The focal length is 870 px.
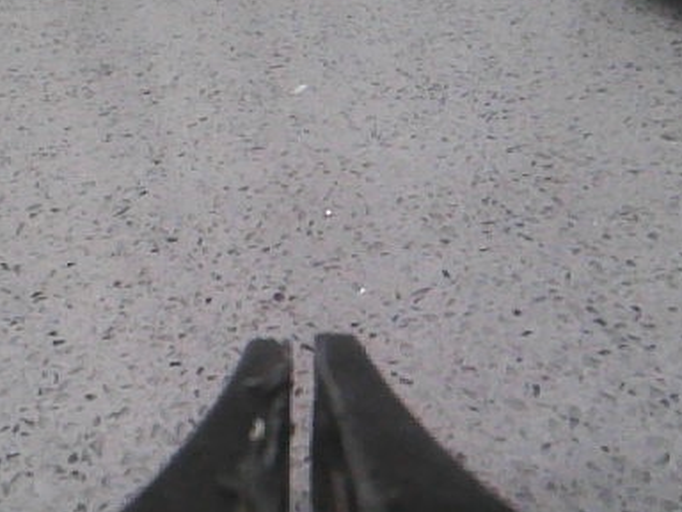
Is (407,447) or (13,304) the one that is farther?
(13,304)

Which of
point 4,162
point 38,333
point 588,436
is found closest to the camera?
point 588,436

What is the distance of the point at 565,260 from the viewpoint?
20.9cm

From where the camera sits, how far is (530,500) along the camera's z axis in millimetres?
160

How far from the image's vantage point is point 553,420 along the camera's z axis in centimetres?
17.3

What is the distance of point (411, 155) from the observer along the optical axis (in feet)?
0.798

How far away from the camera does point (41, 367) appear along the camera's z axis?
7.27 inches

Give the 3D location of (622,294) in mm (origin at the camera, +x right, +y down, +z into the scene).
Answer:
(62, 8, 199)

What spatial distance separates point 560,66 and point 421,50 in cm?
4.5

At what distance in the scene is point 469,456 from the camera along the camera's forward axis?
167 mm

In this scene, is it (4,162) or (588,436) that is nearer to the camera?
(588,436)

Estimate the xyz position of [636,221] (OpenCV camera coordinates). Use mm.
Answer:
(72, -9, 220)

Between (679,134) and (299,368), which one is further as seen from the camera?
(679,134)

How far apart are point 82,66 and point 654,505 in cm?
22.1

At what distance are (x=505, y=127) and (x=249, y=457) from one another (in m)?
0.189

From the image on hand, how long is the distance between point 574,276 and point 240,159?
9.6 centimetres

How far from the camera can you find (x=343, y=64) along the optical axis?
28.6 centimetres

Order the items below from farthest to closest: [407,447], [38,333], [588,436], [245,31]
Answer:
[245,31] > [38,333] > [588,436] > [407,447]

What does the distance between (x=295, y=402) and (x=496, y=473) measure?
0.078m

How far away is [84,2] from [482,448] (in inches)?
9.80

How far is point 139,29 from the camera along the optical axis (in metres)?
0.312

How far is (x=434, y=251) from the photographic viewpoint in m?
0.211

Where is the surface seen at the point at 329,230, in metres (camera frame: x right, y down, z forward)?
(-0.003, -0.006, 0.219)
